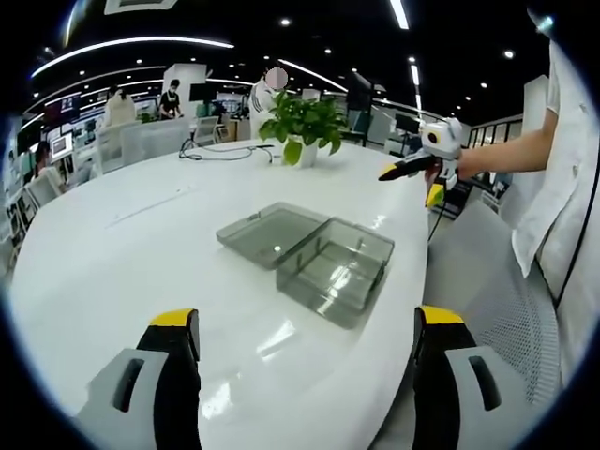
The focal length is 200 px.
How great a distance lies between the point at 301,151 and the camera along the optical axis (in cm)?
68.8

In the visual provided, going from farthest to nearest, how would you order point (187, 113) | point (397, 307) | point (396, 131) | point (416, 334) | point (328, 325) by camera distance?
1. point (396, 131)
2. point (187, 113)
3. point (397, 307)
4. point (328, 325)
5. point (416, 334)

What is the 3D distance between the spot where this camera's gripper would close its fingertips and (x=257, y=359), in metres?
0.101

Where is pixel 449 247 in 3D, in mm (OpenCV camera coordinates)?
(278, 45, 303)

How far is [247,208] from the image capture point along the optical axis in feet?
1.364

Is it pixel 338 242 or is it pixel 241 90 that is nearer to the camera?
pixel 338 242

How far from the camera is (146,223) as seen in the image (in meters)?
0.311

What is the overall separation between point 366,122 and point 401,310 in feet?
6.779

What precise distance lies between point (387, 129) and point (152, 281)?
224.74 inches

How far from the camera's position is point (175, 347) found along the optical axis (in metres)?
0.059

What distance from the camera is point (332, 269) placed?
0.940 feet

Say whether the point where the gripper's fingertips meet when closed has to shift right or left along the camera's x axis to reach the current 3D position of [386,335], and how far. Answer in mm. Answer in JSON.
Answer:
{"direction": "right", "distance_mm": 95}

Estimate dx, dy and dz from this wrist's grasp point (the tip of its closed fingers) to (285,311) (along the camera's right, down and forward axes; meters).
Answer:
(-0.026, 0.045, 0.100)

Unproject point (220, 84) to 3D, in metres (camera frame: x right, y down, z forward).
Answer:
(-2.318, -3.839, 4.103)

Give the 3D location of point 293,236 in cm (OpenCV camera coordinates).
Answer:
(-1.7, 2.0, 30.5)

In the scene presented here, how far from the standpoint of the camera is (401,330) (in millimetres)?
201

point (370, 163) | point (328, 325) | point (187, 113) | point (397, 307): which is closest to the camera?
point (328, 325)

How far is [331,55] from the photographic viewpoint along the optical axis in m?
3.352

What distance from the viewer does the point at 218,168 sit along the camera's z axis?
64.4 cm

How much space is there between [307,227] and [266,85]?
1.430 meters

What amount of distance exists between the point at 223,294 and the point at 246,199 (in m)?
0.280

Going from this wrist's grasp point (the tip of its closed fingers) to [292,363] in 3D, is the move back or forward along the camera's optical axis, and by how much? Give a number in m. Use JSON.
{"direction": "forward", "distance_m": 0.045}

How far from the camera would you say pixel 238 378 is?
136 millimetres

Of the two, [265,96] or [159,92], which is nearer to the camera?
[265,96]

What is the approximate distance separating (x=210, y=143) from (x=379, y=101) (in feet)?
15.416

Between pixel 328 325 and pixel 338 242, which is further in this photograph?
pixel 338 242

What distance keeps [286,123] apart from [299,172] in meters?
0.189
